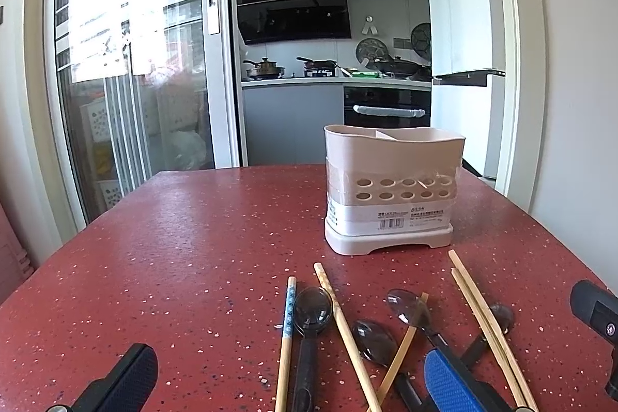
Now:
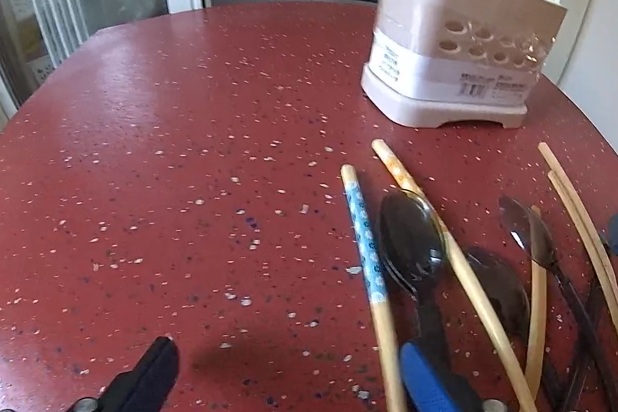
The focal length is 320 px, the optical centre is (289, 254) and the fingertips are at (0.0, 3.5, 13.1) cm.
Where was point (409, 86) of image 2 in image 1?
[343, 228]
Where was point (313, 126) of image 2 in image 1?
[282, 257]
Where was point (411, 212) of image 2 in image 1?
[316, 297]
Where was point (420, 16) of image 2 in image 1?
[343, 180]
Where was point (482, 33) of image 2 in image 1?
[386, 182]
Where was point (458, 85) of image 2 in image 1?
[377, 221]
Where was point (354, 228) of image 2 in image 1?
[285, 307]
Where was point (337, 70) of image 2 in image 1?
[313, 221]
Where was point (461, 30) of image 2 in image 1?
[369, 183]
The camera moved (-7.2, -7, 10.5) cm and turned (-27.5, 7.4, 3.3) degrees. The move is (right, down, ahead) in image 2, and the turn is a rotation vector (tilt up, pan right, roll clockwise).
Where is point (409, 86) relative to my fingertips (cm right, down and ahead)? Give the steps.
Same point in image 1: (343, 228)
Lens distortion: too large to triangulate
Depth by eye ≈ 18.3 cm
Right of the camera ≈ 8.1 cm
Down from the camera ≈ -11.3 cm
From the fingertips = (right, down, depth) − fingertips = (8.1, -11.3, 18.3) − (0.0, 3.5, 13.1) = (8.1, -14.8, 5.2) cm
Between the fingers? no
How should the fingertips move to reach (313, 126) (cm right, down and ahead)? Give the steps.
Same point in image 1: (282, 257)
Lens distortion: small
Without the rotation = (282, 257) rotated by (27.5, -7.4, -3.3) degrees = (231, 92)
Disparity in x = 231 − 313 = -82 px
Pixels from centre = 231 − 289 = -58 px
Depth = (focal length × move right − pixels from centre × move ahead) ÷ disparity = (320 × (-7.2) − (-58) × 10.5) ÷ (-82) = (-2304 − (-609)) ÷ (-82) = -1695 ÷ (-82) = 20.7 cm
Right of the camera ≈ 1.6 cm
Down from the camera ≈ -8.7 cm
From the fingertips = (right, down, depth) − fingertips = (1.6, -8.7, 20.7) − (0.0, 3.5, 13.1) = (1.6, -12.2, 7.6) cm
Between the fingers? no
